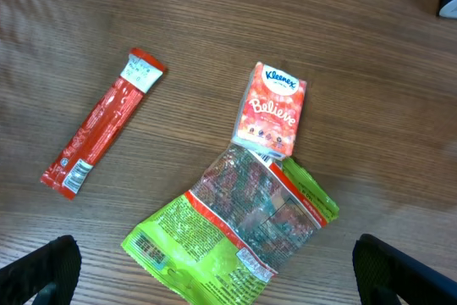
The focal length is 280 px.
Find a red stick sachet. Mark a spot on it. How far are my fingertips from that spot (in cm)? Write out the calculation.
Where the fingertips would meet: at (215, 250), depth ≈ 9.5 cm
Red stick sachet: at (66, 174), depth ≈ 25.1 cm
Forward = object depth − fingertip depth = 25.1 − 9.5 = 15.6 cm
Right of the fingertips ≈ -13.8 cm
Down from the fingertips ≈ -1.4 cm
Total distance = √(forward² + right² + down²) = √(15.6² + (-13.8)² + (-1.4)²) = 20.9 cm
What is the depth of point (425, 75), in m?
0.291
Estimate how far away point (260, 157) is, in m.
0.252
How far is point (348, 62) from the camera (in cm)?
27.9
